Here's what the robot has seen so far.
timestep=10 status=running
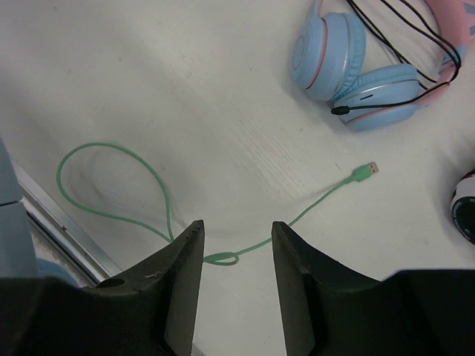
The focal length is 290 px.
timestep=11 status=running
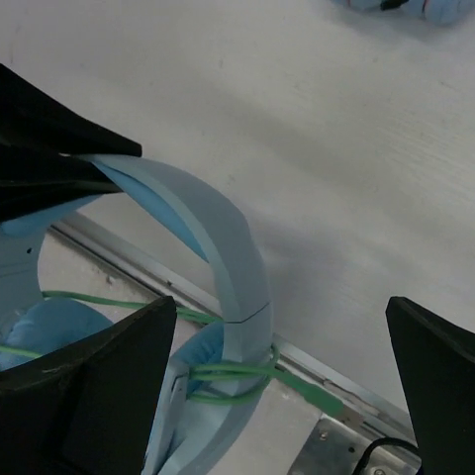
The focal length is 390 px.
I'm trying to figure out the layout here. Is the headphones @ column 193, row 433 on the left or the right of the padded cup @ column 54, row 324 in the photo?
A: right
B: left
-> A
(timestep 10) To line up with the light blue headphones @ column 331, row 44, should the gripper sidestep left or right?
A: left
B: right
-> B
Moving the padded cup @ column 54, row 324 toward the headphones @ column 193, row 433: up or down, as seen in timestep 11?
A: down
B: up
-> A
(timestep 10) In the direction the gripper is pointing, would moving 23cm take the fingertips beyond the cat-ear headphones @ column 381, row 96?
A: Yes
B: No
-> A
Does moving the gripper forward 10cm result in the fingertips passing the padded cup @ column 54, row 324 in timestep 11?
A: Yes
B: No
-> A
